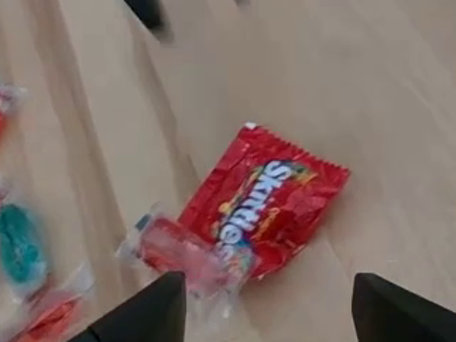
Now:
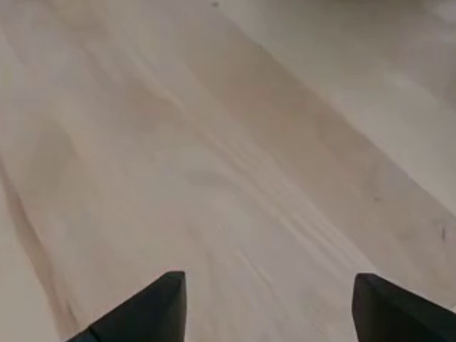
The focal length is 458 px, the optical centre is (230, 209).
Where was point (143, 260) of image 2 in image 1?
[269, 122]
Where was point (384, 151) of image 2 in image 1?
out of view
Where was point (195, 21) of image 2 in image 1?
out of view
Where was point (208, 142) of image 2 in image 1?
[354, 12]
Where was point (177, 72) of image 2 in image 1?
out of view
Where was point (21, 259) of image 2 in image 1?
[144, 104]
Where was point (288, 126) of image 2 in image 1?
[449, 7]
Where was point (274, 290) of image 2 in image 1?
[406, 172]
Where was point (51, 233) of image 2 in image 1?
[176, 83]
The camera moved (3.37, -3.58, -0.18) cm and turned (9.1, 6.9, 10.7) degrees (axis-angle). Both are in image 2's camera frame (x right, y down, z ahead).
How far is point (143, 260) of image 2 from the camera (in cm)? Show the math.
In image 1: (269, 122)
Lens distortion: small
With the camera's turn undone = (269, 122) rotated by (-9.1, -6.9, -10.7) degrees = (204, 195)
Disparity in y = 195 - 260 = -65 px
Pixels from centre = 195 - 209 = -14 px
Depth = (focal length × move down - pixels from centre × move ahead) / disparity = (458 × (-3.58) - (-14) × (-0.18)) / (-65) = (-1639.64 - 2.52) / (-65) = -1642.16 / (-65) = 25.3 cm
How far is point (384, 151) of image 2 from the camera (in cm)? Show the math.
In image 1: out of view, so can't triangulate
Depth ≈ 25.2 cm
